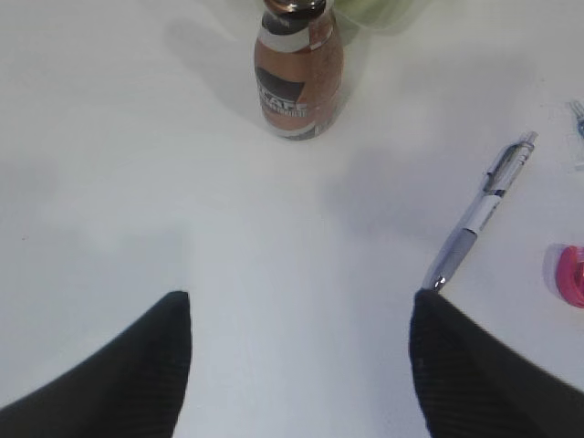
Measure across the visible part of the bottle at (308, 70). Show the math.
Physical size ≈ 5.3 cm
Opposite edges: (255, 70), (341, 70)
Apparent size = 341 - 255 = 86 px
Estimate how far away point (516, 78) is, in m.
0.360
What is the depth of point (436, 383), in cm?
10.2
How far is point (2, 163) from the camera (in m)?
0.351
